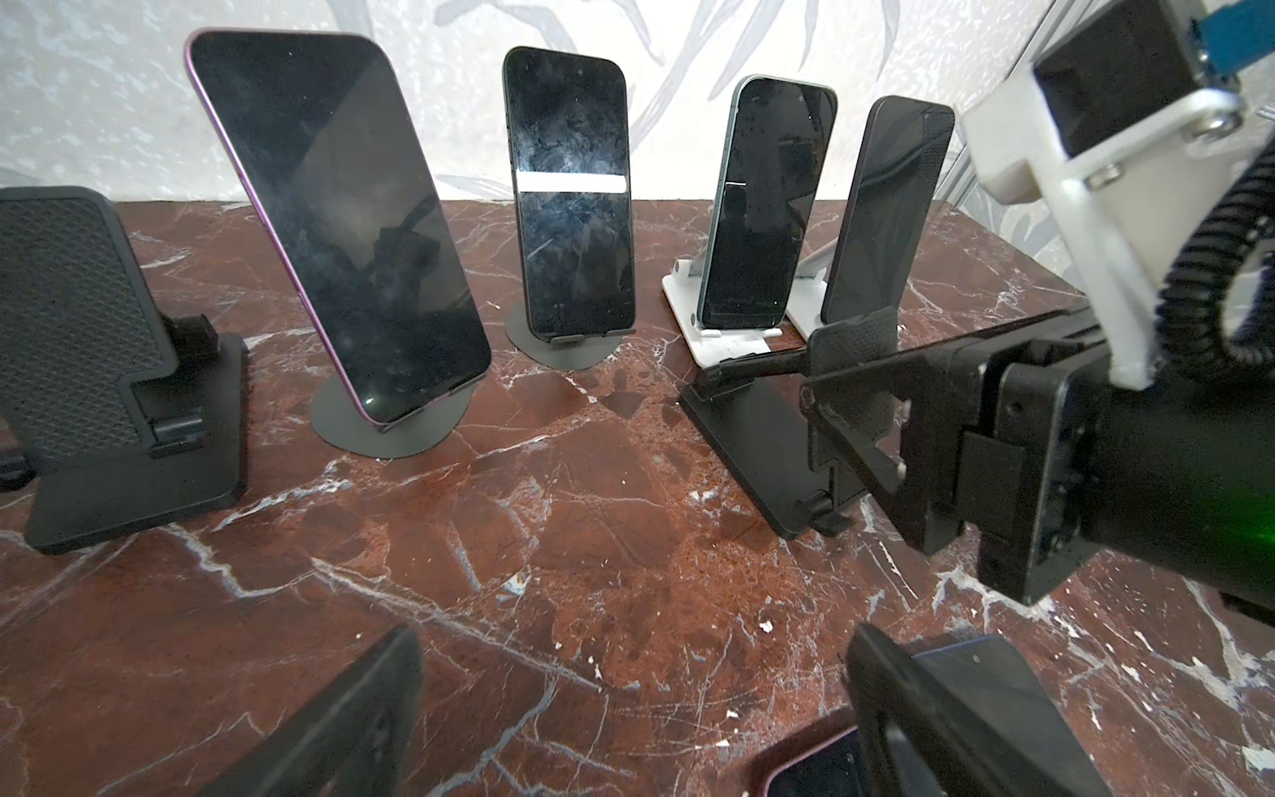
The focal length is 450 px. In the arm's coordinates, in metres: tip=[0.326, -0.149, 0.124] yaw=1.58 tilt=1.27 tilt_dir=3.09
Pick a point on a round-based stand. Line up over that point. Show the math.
Round-based stand: pixel (414, 436)
Where the gripper would land: (583, 757)
Error right in the image ≈ -0.107 m
Error up in the image ≈ 0.134 m
Image right, in the arm's axes = (cos(yaw), sin(yaw)) = (cos(1.58), sin(1.58)) = (-0.009, 1.000)
Image up, in the arm's axes = (-sin(yaw), cos(yaw)) = (-1.000, -0.009)
Move = error right × image right + error up × image up = -0.107 × (-0.009, 1.000) + 0.134 × (-1.000, -0.009) = (-0.133, -0.108) m
New position = tip + move = (0.326, -0.149) + (-0.133, -0.108) = (0.193, -0.257) m
Distance to move = √((-0.133)² + (-0.108)²) = 0.171 m
Lined up already (within 0.02 m)? 0.171 ≥ 0.02, so no
